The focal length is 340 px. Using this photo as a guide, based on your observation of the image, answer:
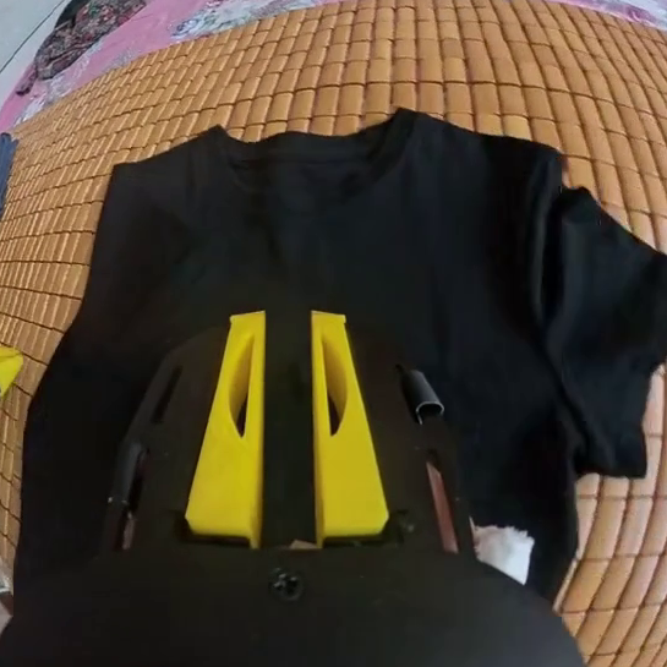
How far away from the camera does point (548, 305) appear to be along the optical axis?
0.616 feet

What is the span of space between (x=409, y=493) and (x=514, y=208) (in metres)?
0.208

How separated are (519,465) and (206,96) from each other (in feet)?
1.506

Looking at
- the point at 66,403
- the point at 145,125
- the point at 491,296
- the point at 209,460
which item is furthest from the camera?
the point at 145,125

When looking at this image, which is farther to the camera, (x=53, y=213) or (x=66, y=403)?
(x=53, y=213)

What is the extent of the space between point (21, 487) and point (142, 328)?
0.839 ft

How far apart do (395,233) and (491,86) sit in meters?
0.176

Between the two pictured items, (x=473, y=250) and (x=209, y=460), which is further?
(x=473, y=250)

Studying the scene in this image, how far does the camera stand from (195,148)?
298mm

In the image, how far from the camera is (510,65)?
0.777 ft

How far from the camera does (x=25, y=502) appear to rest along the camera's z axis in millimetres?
249

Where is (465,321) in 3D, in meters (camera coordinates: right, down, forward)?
(0.081, -0.007, 0.202)

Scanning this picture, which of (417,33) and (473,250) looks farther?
(417,33)

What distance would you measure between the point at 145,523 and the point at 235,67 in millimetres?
461

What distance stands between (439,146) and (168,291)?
0.245m

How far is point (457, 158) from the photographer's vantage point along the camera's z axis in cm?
22.5

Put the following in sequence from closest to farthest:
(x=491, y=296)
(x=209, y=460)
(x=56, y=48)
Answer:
(x=209, y=460) → (x=491, y=296) → (x=56, y=48)

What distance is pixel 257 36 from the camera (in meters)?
0.336

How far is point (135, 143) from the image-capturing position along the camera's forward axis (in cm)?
33.5

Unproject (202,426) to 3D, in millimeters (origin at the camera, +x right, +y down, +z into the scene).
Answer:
(-30, 22, 74)

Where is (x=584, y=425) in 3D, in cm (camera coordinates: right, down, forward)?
(14.7, 5.4, 16.9)

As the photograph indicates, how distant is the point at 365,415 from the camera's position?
8.1 centimetres

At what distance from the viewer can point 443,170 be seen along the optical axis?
225 mm
